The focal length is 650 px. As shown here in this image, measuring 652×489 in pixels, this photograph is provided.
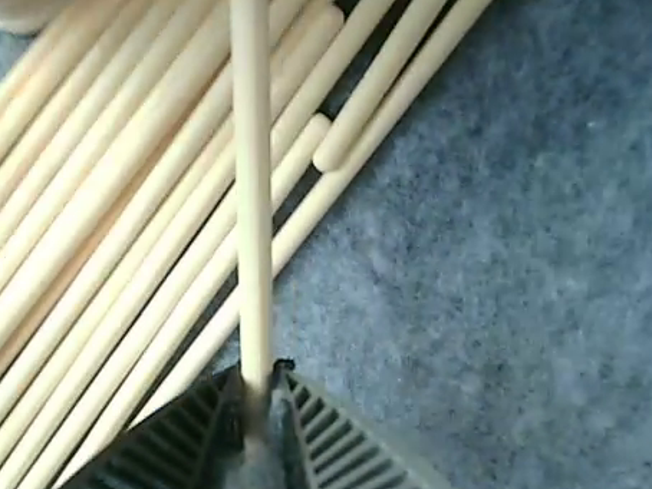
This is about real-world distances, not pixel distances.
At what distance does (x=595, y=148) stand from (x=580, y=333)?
0.132ft

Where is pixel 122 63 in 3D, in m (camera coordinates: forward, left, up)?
(0.148, 0.046, 0.041)

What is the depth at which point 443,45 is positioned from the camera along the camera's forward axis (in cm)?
13.9

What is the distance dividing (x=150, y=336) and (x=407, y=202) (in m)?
0.072

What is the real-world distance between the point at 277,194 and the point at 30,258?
2.66 inches

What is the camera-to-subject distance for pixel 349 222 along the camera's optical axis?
0.151m

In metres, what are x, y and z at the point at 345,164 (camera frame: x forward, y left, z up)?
(0.145, -0.004, 0.018)

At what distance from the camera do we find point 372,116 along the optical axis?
0.469 feet

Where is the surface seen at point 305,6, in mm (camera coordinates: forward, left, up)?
(140, 5, 50)

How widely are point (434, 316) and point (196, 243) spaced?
5.9cm

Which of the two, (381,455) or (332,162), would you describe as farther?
(332,162)

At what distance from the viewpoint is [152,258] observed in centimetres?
15.6

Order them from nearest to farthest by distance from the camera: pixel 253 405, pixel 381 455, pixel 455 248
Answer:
pixel 381 455 < pixel 253 405 < pixel 455 248

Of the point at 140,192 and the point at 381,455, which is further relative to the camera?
the point at 140,192

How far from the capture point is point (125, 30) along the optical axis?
147 millimetres

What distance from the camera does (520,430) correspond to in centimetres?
15.3

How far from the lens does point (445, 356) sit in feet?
0.501

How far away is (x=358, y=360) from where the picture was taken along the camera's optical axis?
0.156 m

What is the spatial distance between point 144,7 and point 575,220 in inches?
4.12

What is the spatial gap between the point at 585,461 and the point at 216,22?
12.9 cm

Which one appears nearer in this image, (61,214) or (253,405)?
(253,405)

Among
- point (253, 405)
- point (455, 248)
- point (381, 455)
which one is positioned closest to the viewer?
point (381, 455)

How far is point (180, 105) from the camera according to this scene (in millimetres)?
148
